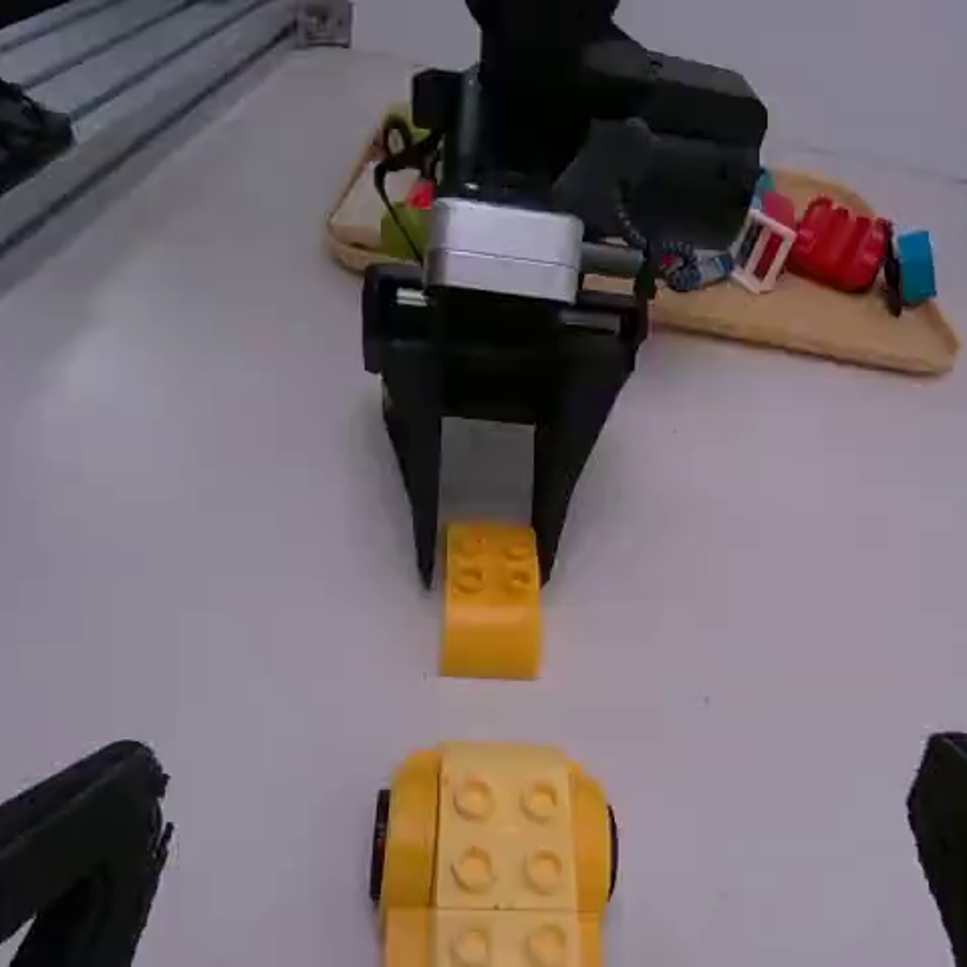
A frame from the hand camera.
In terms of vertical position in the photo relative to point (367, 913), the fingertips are further up.
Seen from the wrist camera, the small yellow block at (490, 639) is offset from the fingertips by 1.6 centimeters left.
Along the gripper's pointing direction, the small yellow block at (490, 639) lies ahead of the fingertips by 13.7 centimeters.
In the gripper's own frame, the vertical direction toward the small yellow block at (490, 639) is down.
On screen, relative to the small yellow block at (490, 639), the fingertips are lower.
